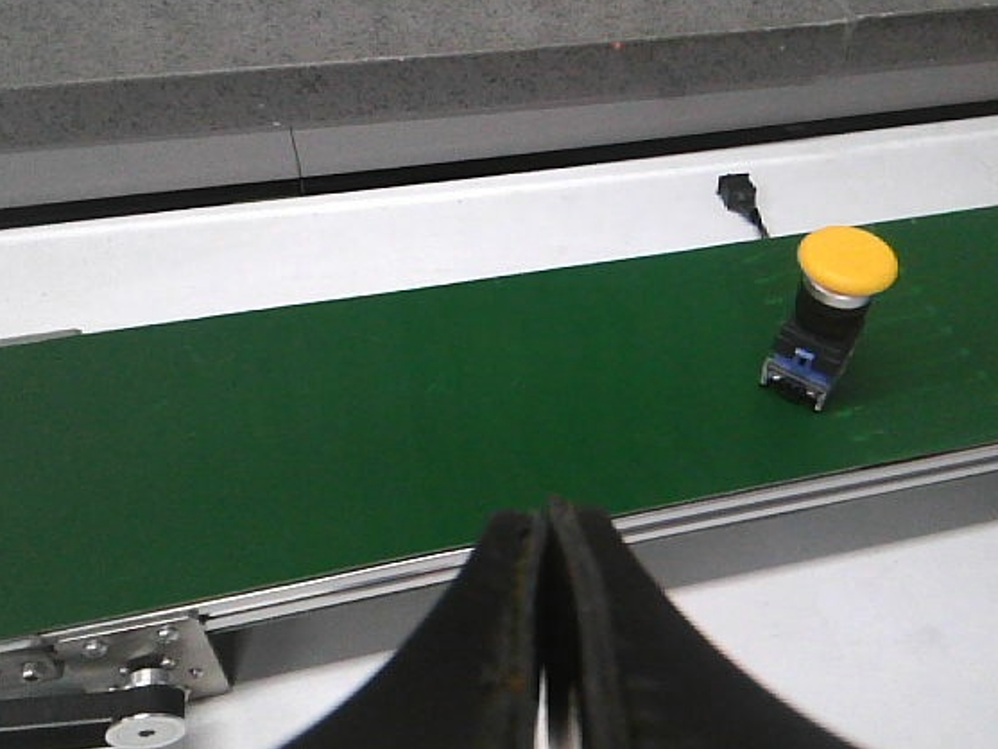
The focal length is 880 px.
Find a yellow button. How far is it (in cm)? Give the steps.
Location: (848, 260)
Edges: (800, 261), (896, 261)
Apparent size = 896 - 800 = 96 px
Physical size: about 3.5 cm
Distance from the camera = focal length * physical size / apparent size = 880 * 3.5 / 96 = 32.1 cm
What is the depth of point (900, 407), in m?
0.393
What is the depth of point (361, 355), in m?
0.405
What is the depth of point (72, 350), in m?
0.402
